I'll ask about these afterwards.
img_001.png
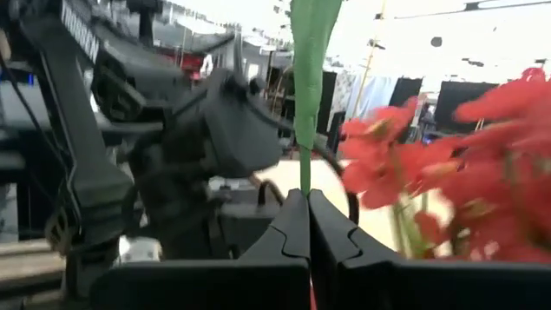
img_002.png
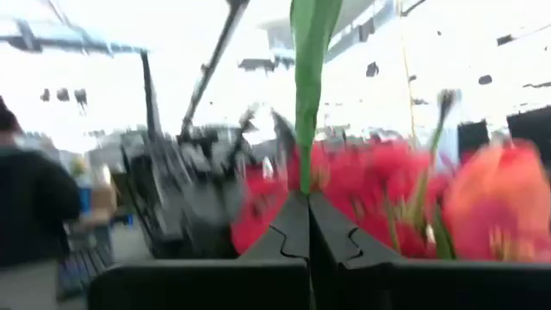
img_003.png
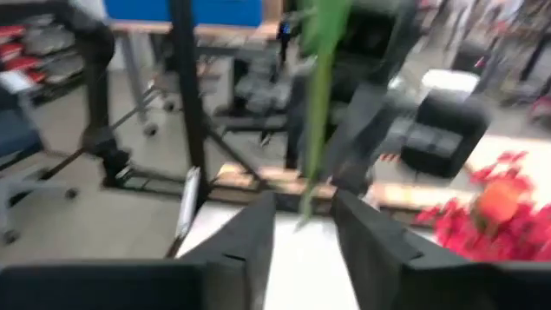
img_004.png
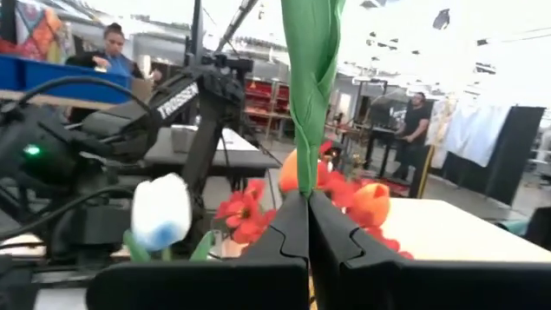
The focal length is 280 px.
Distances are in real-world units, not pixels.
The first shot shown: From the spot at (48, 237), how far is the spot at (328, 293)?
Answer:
15.3 inches
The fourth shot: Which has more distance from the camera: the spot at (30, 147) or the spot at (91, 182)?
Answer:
the spot at (91, 182)
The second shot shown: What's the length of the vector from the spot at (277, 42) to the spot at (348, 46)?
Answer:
36.8 inches
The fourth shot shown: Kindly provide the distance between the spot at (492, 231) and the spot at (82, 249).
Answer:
50.1 inches
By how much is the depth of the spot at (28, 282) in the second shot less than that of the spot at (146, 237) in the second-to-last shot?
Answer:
29.1 inches
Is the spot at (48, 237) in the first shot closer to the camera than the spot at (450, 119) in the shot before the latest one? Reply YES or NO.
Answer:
NO
